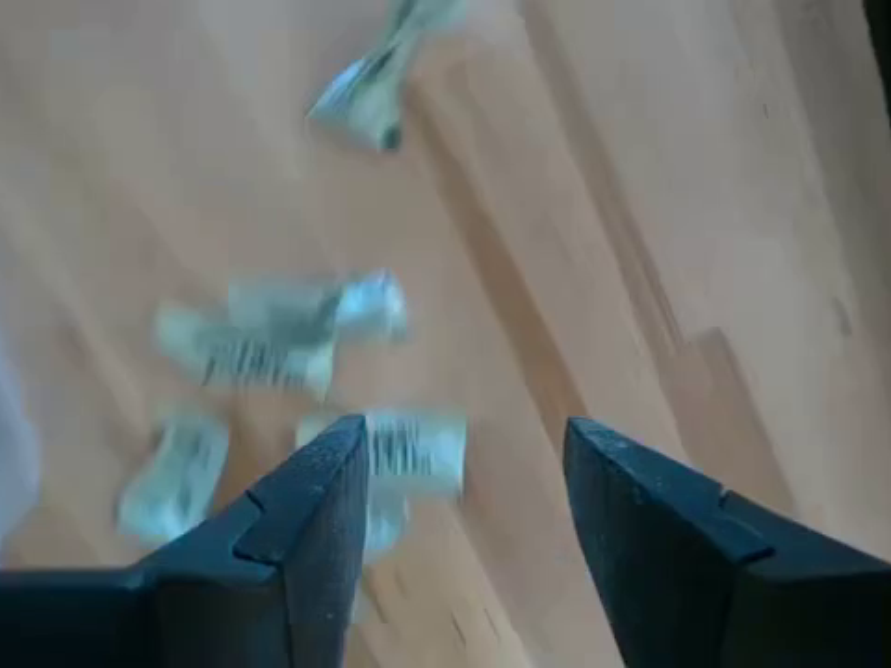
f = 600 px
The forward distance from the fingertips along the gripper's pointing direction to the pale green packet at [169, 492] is 0.09 m.
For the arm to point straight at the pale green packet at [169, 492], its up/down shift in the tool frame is 0.07 m down.
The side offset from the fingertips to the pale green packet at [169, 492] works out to 0.10 m to the left.
